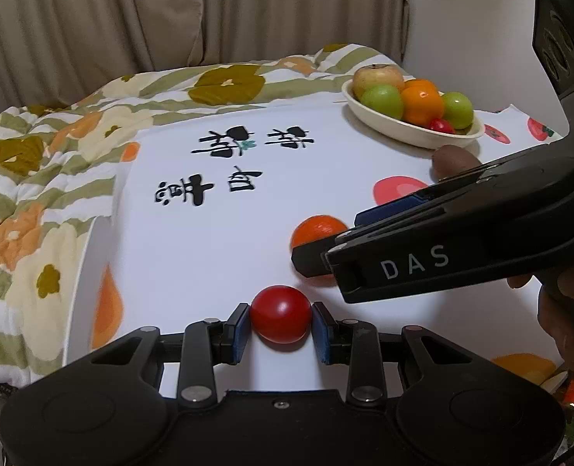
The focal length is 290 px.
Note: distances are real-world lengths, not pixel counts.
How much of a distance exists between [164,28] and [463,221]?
129.3 cm

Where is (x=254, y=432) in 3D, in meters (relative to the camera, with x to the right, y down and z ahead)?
(-0.006, 0.040, 0.048)

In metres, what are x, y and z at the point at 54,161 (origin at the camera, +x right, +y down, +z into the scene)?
(-0.689, -0.224, 0.635)

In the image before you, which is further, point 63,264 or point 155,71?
point 155,71

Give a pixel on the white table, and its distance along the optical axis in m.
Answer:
(215, 247), 0.201 m

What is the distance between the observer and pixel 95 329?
135 millimetres

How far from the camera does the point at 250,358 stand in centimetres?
14.7

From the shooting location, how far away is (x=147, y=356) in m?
0.074

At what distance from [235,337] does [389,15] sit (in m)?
1.637

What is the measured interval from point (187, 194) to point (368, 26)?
149.3cm

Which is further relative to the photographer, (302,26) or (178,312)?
(302,26)

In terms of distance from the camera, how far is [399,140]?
0.297 m

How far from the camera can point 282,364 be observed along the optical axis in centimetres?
14.5

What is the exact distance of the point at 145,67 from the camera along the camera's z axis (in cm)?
102.8

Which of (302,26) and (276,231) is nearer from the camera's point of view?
(276,231)

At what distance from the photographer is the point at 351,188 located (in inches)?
9.76

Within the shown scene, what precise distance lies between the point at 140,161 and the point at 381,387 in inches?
12.24

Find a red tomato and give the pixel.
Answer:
[280, 313]

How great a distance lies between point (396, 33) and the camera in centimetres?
116.2

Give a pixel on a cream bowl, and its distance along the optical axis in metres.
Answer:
(414, 133), 0.272 metres
